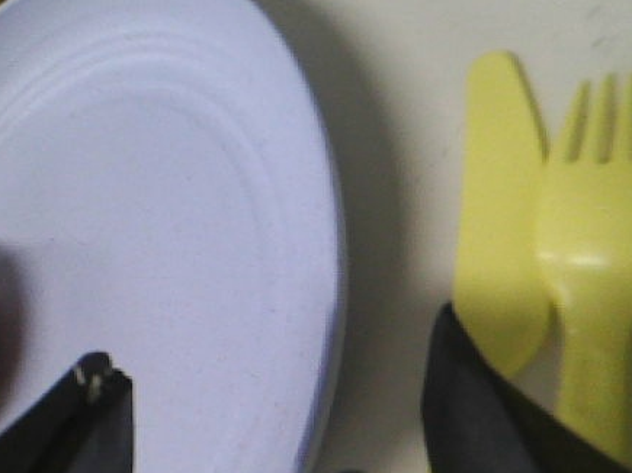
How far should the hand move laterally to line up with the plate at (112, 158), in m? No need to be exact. left by 0.05 m
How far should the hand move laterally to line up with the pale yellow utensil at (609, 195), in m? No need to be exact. right by 0.07 m
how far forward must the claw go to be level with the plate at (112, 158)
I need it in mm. approximately 139 mm
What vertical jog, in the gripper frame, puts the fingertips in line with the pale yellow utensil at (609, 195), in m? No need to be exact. up by 0.02 m
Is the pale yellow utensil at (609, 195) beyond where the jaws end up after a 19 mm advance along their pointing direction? yep
